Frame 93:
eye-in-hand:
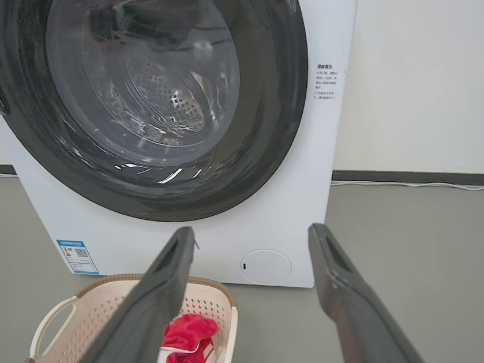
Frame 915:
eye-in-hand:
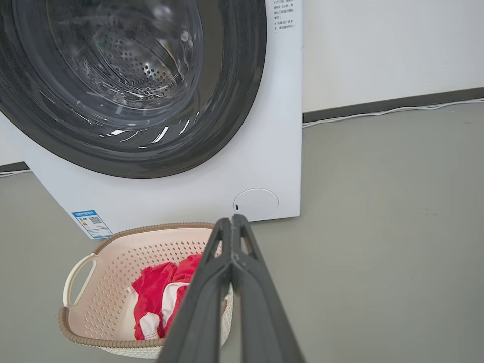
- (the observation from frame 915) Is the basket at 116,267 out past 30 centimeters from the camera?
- Yes
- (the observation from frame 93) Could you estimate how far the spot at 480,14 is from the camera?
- Approximately 81.8 centimeters
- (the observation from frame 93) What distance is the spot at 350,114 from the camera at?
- Approximately 99.8 centimeters
